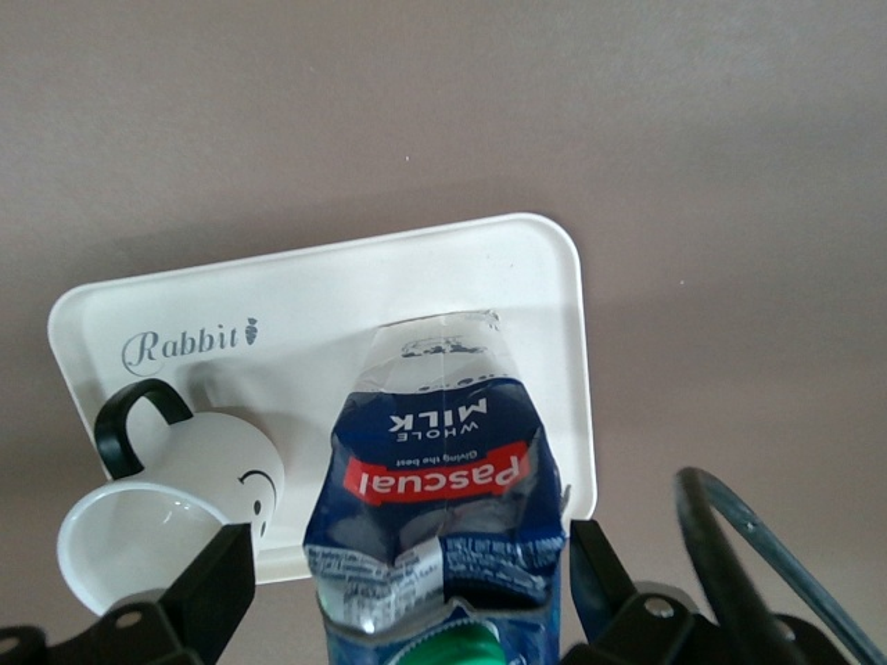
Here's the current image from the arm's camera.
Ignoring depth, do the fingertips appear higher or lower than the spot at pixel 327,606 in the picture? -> higher
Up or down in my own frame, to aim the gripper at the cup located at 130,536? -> down
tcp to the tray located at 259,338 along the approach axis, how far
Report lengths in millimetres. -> roughly 159 millimetres
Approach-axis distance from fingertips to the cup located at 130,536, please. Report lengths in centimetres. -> roughly 13.9 centimetres
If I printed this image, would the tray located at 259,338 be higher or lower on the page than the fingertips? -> higher
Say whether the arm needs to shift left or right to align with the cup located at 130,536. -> left
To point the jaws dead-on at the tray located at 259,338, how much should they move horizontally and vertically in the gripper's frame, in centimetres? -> 9.8 centimetres to the left, 3.9 centimetres up
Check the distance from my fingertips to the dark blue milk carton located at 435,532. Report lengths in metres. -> roughly 0.038 metres
